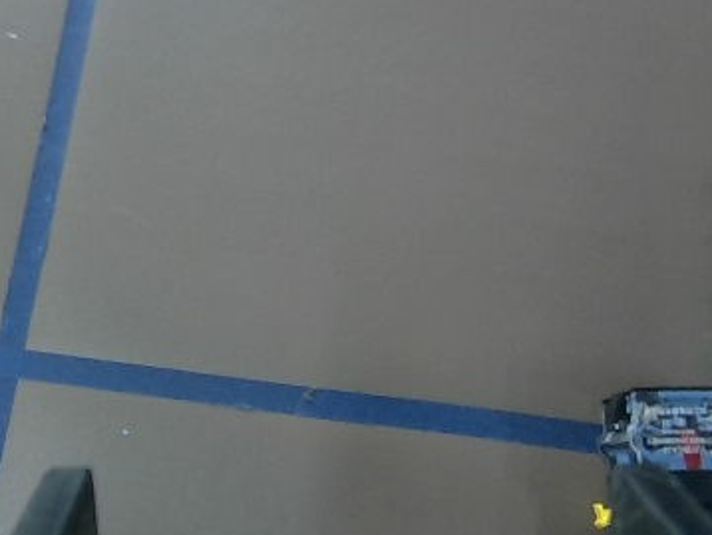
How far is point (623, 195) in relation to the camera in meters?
0.33

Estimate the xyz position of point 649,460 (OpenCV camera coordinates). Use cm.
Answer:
(8.6, 5.7, 28.0)

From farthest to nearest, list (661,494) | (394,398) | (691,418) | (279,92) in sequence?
(279,92) → (394,398) → (691,418) → (661,494)

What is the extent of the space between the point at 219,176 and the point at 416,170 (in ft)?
0.22

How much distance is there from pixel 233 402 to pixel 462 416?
0.245 feet

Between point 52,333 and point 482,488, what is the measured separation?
149 mm

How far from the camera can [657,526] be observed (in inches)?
5.15

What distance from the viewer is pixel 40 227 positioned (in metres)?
0.31

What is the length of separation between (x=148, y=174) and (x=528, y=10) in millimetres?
147

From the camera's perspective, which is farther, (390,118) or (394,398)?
(390,118)

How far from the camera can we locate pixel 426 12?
33.6 centimetres

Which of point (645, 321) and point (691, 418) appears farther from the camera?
point (645, 321)

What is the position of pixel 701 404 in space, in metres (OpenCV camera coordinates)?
(0.102, 0.041, 0.283)

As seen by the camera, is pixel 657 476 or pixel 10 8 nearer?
pixel 657 476

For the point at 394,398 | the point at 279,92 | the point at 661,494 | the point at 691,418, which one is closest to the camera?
the point at 661,494

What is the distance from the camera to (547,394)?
1.015 feet

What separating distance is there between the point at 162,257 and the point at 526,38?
5.90 inches

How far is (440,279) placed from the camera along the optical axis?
31.5 centimetres

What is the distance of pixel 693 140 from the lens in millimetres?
332

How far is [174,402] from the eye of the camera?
0.30 metres

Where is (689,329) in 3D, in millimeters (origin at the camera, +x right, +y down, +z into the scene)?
(110, 21, 318)

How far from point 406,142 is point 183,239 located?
84mm

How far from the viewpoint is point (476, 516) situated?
0.982 ft
